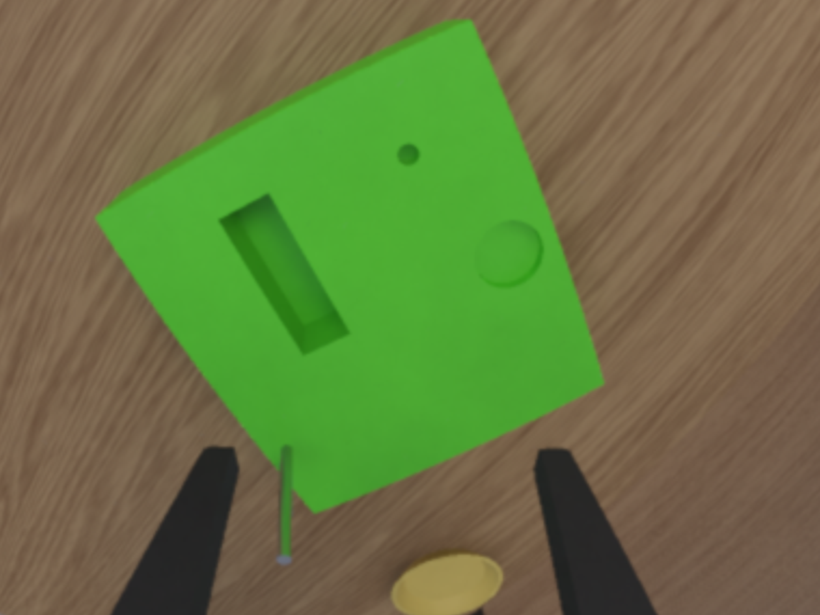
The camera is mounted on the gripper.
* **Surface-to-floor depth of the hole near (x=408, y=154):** 0.006 m
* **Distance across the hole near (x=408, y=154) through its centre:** 0.007 m
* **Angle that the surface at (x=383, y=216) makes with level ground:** 0 deg
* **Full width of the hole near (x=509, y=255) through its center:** 0.025 m
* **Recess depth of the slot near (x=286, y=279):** 0.023 m
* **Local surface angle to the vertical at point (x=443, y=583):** 90 deg
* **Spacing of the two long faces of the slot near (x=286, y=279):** 0.019 m
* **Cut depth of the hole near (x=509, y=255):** 0.004 m
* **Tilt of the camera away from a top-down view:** 29 deg
